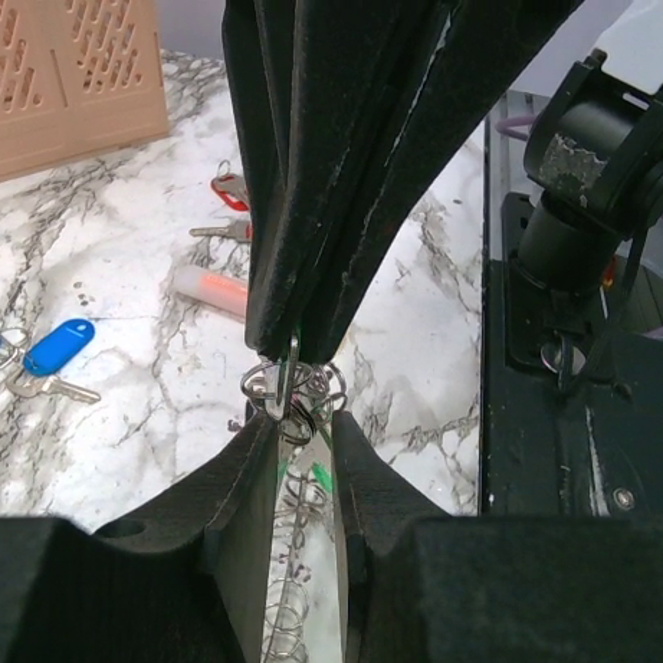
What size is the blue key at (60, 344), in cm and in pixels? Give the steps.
Physical size: about 4.7 cm
Edge pixels: (29, 373), (87, 321)
Size in pixels = sqrt((87 - 29)^2 + (373 - 321)^2) = 78 px
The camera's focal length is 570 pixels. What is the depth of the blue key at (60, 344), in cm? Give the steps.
Depth = focal length * physical size / size in pixels = 570 * 4.7 / 78 = 34.3 cm
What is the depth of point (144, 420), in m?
0.31
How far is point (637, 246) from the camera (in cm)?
34.3
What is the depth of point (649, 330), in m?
0.41
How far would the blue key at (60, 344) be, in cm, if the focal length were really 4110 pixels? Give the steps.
Depth = focal length * physical size / size in pixels = 4110 * 4.7 / 78 = 247.7 cm
